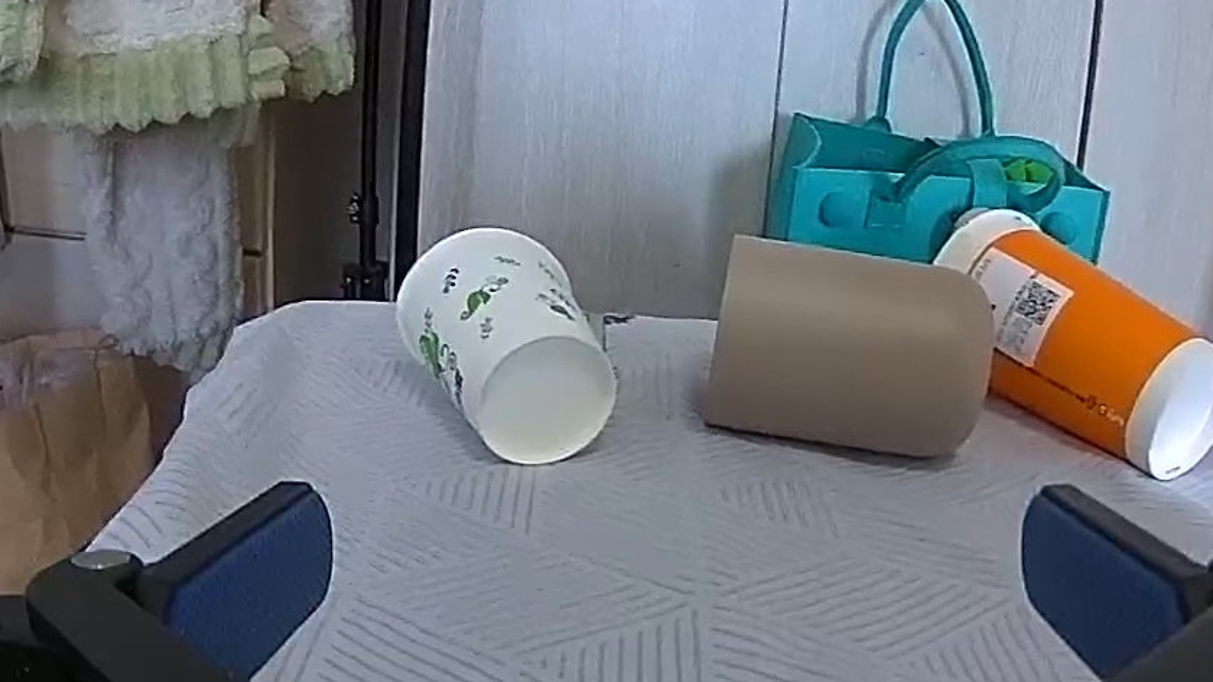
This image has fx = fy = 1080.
Would the NumPy slice img[:, :img.shape[1] // 2] include the brown cup at pixel (833, 350)?
no
Counting items across the picture from one side, which side, left or right, should you count from for the brown cup at pixel (833, 350) to be counted before the white paper cup at pixel (488, 311)?
right
